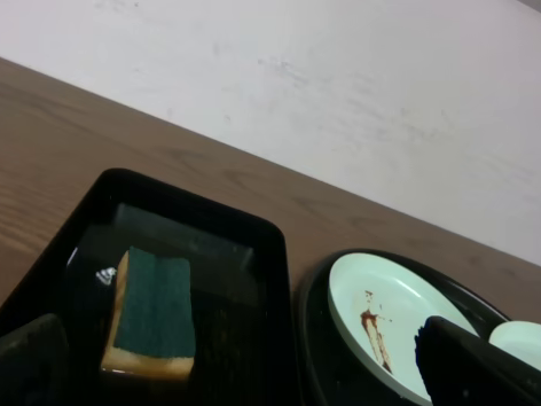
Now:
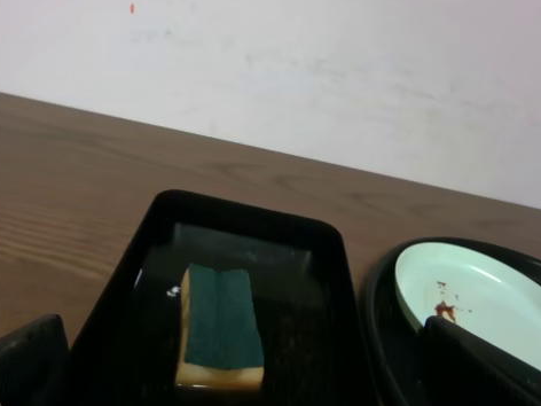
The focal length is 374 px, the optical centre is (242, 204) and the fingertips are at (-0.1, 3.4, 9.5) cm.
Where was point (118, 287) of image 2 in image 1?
[49, 262]
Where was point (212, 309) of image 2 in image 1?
[148, 295]
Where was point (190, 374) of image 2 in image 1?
[118, 359]
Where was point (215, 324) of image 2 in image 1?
[149, 311]
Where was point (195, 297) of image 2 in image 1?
[132, 281]
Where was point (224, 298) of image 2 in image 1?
[161, 285]
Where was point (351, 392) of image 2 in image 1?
[275, 389]
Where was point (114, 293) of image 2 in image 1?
[44, 268]
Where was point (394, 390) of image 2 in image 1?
[316, 389]
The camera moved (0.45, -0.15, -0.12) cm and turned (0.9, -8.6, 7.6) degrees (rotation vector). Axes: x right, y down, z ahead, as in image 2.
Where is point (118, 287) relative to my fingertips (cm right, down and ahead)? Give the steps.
Match in image 1: (49, 262)
Lens distortion: small
With the camera's turn undone = (49, 262) rotated by (-0.9, 8.6, -7.6) degrees = (124, 284)
Disparity in x = 124 - 118 = 6 px, too small to triangulate
Estimated depth ≈ 27.7 cm
Right of the camera = (x - centre x) × depth / focal length = (118 - 242) × 27.7 / 374 = -9.2 cm
Down from the camera = (y - centre y) × depth / focal length = (287 - 204) × 27.7 / 374 = 6.1 cm
Offset = (right, down, depth) - fingertips = (-9.2, 6.1, 27.7) - (-0.1, 3.4, 9.5) = (-9.1, 2.7, 18.2) cm
Would the fingertips close on that exact spot? no
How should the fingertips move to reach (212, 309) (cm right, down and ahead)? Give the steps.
Match in image 1: (148, 295)
Lens distortion: small
With the camera's turn undone = (148, 295) rotated by (-0.9, 8.6, -7.6) degrees = (218, 307)
Disparity in x = 218 - 212 = 6 px, too small to triangulate
Estimated depth ≈ 26.6 cm
Right of the camera = (x - centre x) × depth / focal length = (212 - 242) × 26.6 / 374 = -2.1 cm
Down from the camera = (y - centre y) × depth / focal length = (309 - 204) × 26.6 / 374 = 7.5 cm
Offset = (right, down, depth) - fingertips = (-2.1, 7.5, 26.6) - (-0.1, 3.4, 9.5) = (-2.0, 4.1, 17.1) cm
Would the fingertips close on that exact spot? no
